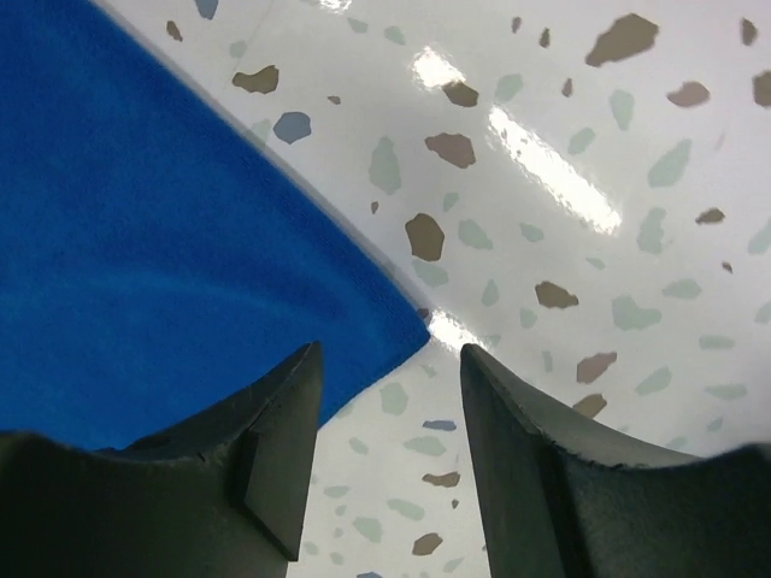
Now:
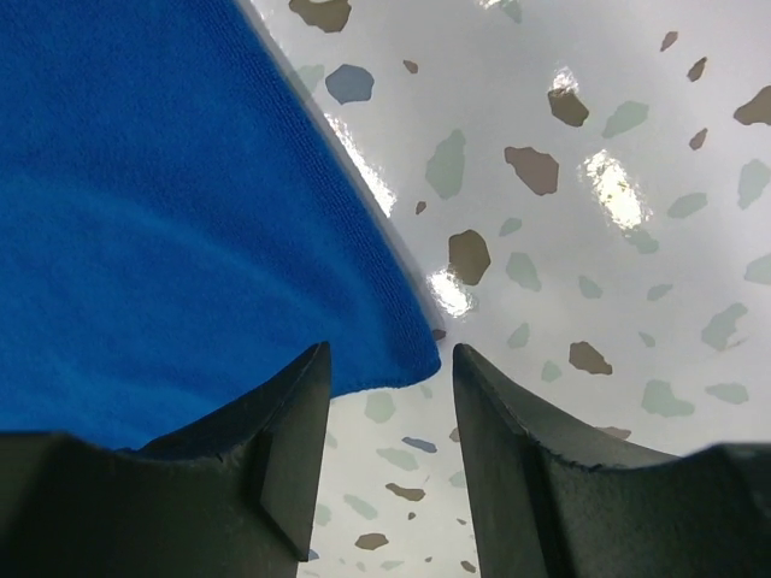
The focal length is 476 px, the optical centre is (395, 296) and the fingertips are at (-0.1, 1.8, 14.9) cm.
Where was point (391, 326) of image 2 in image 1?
[377, 311]
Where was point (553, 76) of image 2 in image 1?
[442, 74]
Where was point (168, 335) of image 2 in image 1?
[195, 384]
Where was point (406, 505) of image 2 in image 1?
[446, 493]
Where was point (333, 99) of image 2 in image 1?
[282, 142]
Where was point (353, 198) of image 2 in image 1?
[317, 211]
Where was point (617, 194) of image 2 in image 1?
[523, 148]
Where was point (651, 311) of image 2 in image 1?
[588, 237]
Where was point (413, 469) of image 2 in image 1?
[442, 452]
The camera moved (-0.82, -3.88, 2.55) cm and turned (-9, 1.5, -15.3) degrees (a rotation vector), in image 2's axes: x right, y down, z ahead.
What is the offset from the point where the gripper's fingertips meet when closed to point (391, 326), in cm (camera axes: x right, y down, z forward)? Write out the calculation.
Match in image 1: (377, 311)
Lens distortion: small
With the camera's turn undone = (377, 311) rotated by (9, -1.5, 15.3) degrees = (371, 230)
Shift in y = 230 - 326 = -96 px
Pixels from centre = 230 - 296 = -66 px
Depth = (focal length * move down - pixels from centre * move ahead) / shift = (476 * (-3.88) - (-66) * 2.55) / (-96) = (-1846.88 - (-168.3)) / (-96) = -1678.58 / (-96) = 17.5 cm
Right of the camera = (x - centre x) * depth / focal length = (391 - 395) * 17.5 / 476 = -0.1 cm
Down from the camera = (y - centre y) * depth / focal length = (326 - 296) * 17.5 / 476 = 1.1 cm
From the fingertips = (right, down, depth) - fingertips = (-0.1, 1.1, 17.5) - (-0.1, 1.8, 14.9) = (0.0, -0.7, 2.6) cm
Would closing now pinch that exact spot? no
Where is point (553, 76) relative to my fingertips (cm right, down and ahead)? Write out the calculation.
Match in image 1: (442, 74)
Lens distortion: small
With the camera's turn undone = (442, 74) rotated by (9, -1.5, 15.3) degrees = (505, -2)
Shift in y = -2 - 76 = -78 px
Pixels from centre = -2 - 296 = -298 px
Depth = (focal length * move down - pixels from centre * move ahead) / shift = (476 * (-3.88) - (-298) * 2.55) / (-78) = (-1846.88 - (-759.9)) / (-78) = -1086.98 / (-78) = 13.9 cm
Right of the camera = (x - centre x) * depth / focal length = (553 - 395) * 13.9 / 476 = 4.6 cm
Down from the camera = (y - centre y) * depth / focal length = (76 - 296) * 13.9 / 476 = -6.4 cm
From the fingertips = (right, down, depth) - fingertips = (4.6, -6.4, 13.9) - (-0.1, 1.8, 14.9) = (4.7, -8.2, -1.0) cm
Would closing now pinch that exact spot? no
